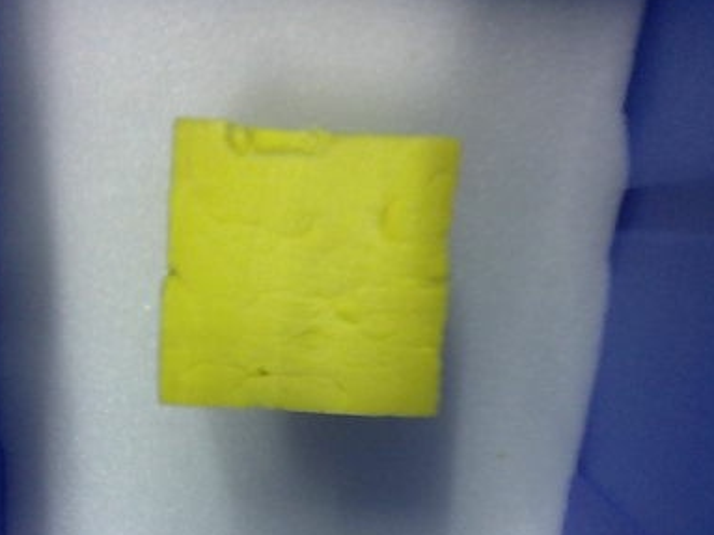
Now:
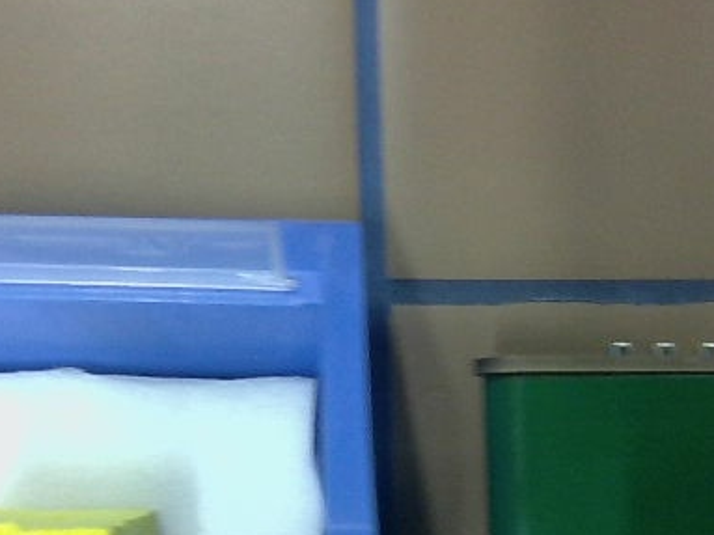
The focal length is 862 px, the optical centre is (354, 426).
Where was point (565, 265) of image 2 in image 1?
out of view
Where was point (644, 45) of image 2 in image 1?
out of view
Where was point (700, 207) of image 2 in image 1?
out of view
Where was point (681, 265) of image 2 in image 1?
out of view
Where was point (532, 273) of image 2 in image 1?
out of view
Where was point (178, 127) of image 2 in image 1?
out of view
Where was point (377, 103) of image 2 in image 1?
out of view
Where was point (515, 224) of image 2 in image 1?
out of view
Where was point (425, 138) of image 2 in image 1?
out of view
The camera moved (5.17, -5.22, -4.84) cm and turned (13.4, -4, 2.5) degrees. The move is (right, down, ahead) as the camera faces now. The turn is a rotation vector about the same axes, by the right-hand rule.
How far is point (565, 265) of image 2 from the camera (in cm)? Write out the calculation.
Same point in image 1: out of view, so can't triangulate
Depth by eye ≈ 31.2 cm
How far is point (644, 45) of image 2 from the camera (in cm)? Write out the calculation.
Same point in image 1: out of view, so can't triangulate
Depth by eye ≈ 30.8 cm
